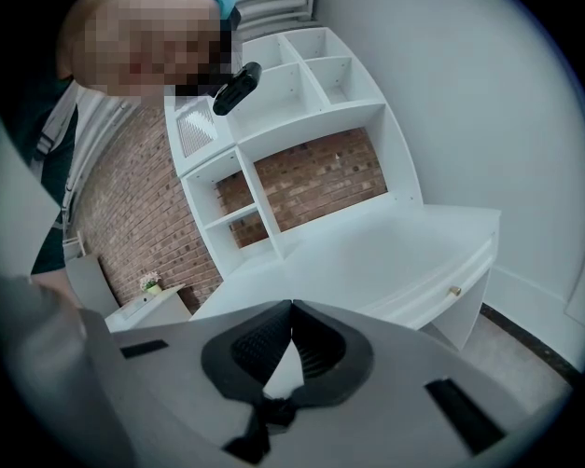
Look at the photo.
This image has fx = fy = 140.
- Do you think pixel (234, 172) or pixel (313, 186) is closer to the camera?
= pixel (234, 172)
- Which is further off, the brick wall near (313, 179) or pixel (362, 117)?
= brick wall near (313, 179)
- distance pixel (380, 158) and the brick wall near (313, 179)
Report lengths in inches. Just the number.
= 15.9
